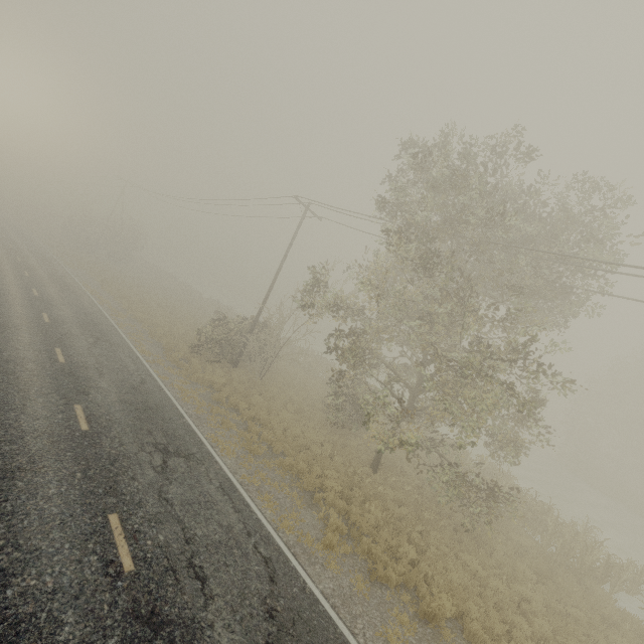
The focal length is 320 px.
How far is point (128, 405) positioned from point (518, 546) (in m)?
16.6

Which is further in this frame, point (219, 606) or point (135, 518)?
point (135, 518)

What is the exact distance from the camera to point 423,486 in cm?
1605

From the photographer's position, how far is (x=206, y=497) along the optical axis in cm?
896

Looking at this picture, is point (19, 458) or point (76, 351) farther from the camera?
point (76, 351)

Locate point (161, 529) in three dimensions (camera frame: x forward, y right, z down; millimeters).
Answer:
(7348, -3662, 4742)

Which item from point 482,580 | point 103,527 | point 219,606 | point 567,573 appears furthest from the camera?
point 567,573

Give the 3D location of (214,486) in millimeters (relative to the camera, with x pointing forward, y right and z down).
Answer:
(9555, -3180, 4882)

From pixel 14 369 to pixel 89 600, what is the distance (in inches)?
364

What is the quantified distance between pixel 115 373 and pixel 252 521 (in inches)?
360

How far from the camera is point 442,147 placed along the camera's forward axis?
1195 cm

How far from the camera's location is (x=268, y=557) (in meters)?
7.87

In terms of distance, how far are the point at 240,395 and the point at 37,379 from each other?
8796mm

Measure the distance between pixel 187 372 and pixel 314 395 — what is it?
28.0 ft

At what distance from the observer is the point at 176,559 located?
6.79m

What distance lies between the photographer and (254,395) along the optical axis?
18.1 metres

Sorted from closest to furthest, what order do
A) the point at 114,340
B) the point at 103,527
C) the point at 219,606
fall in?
the point at 219,606
the point at 103,527
the point at 114,340

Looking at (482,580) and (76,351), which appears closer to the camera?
(482,580)
